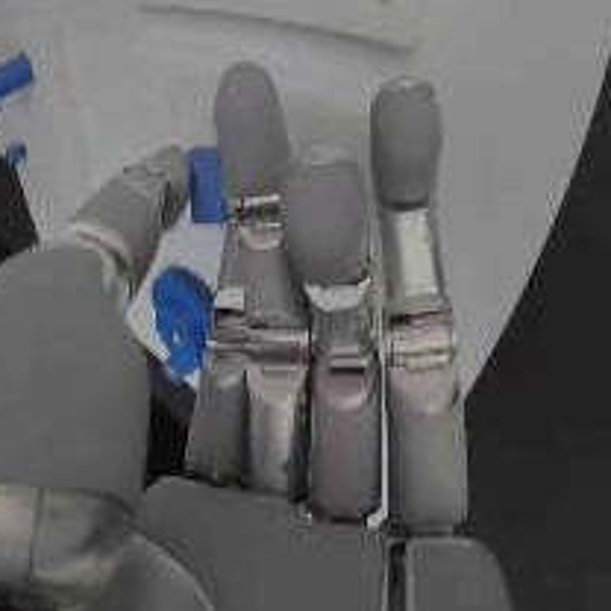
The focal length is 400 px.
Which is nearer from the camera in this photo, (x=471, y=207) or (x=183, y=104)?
(x=471, y=207)

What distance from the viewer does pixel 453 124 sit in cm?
11.4

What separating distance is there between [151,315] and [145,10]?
180mm

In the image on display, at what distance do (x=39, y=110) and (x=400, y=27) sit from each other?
216 mm

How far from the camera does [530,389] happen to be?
5.93 inches

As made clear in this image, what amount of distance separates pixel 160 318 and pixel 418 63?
0.18 meters

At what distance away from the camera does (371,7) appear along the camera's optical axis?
0.10 meters

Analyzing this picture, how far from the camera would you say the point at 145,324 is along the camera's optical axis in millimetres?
286

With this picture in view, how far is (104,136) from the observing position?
0.635 ft

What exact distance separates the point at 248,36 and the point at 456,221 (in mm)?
86

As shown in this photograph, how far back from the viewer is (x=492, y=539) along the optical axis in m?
0.21

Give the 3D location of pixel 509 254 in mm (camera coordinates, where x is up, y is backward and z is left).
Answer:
(12, -126, -67)

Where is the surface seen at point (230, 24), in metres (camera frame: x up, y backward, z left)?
(0.079, -0.126, 0.023)

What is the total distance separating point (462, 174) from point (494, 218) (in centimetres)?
1.5

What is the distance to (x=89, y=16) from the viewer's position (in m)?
0.15

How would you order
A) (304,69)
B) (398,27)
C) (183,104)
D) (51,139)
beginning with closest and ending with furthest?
(398,27)
(304,69)
(183,104)
(51,139)

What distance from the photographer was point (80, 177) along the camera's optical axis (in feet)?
0.73

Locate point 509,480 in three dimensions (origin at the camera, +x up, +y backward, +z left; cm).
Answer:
(-6.6, -18.1, -10.0)

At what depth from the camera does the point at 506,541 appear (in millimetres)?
204

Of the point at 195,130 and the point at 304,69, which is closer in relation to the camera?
the point at 304,69

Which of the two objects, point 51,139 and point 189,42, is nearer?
point 189,42

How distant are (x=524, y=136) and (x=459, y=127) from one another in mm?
19

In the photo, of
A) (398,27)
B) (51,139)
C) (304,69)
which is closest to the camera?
(398,27)
